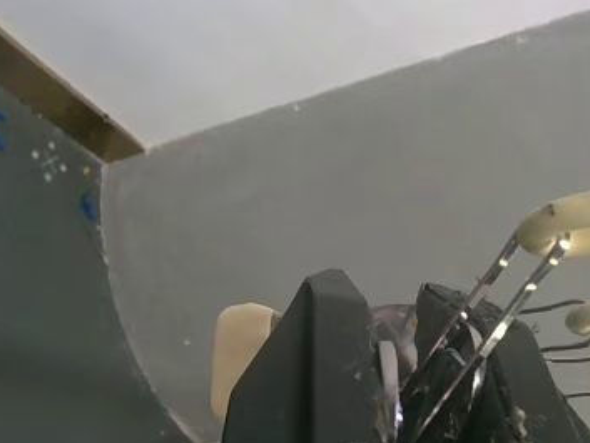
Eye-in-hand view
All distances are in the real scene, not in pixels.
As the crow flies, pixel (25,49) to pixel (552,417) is 113 cm.
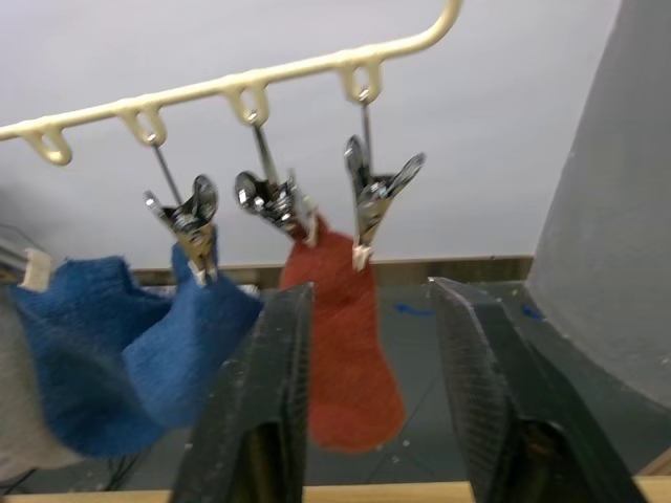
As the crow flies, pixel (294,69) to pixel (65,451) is 28 cm.
